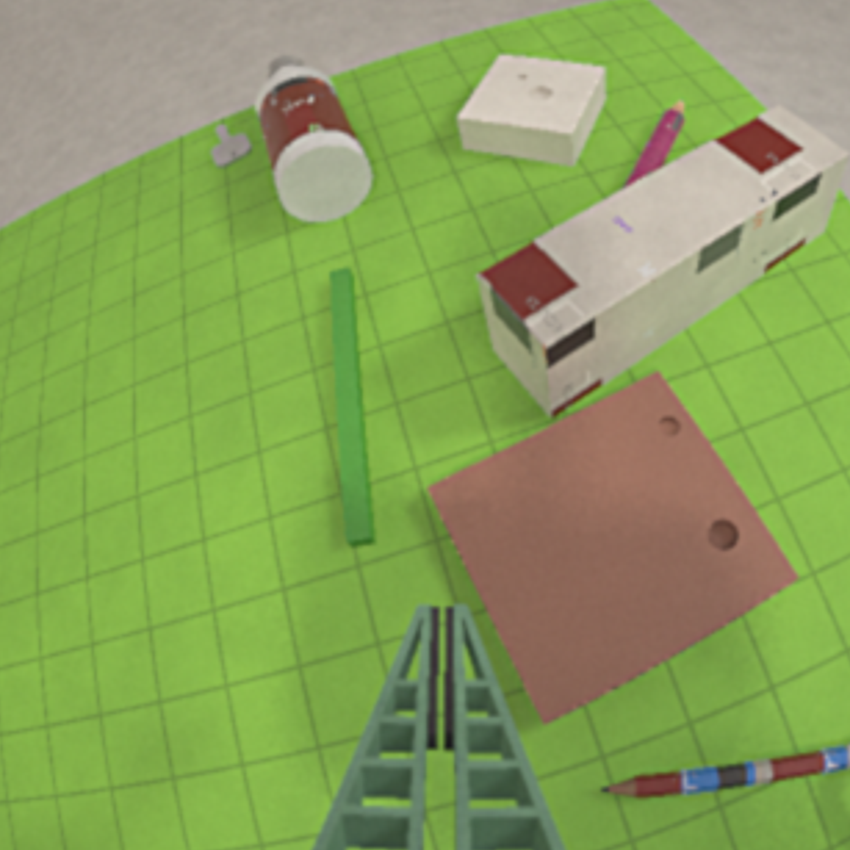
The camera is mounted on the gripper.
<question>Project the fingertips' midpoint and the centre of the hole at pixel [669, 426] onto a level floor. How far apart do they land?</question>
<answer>Approx. 11.9 cm.</answer>
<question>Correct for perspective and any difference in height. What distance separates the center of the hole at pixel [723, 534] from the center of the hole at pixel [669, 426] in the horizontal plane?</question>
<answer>Approx. 5.1 cm.</answer>
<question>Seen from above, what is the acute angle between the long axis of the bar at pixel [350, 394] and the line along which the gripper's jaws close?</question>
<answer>Approx. 81 deg.</answer>
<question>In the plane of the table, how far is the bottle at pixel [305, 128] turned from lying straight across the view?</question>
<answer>Approx. 71 deg.</answer>
